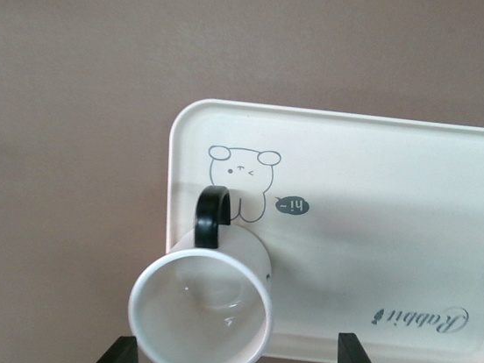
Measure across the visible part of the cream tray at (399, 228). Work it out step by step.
True size ≈ 22.2 cm
Edge pixels: (335, 362), (361, 116)
Size in pixels = √((361 − 335)² + (362 − 116)²) = 247 px
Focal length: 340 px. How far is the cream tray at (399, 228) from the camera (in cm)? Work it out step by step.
Depth = focal length × true size ÷ size in pixels = 340 × 22.2 ÷ 247 = 30.6 cm
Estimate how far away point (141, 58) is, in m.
0.267
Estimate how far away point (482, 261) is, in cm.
29.5
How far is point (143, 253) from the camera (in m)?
0.306
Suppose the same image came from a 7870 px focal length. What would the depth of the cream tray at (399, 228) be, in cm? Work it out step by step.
Depth = focal length × true size ÷ size in pixels = 7870 × 22.2 ÷ 247 = 707.3 cm
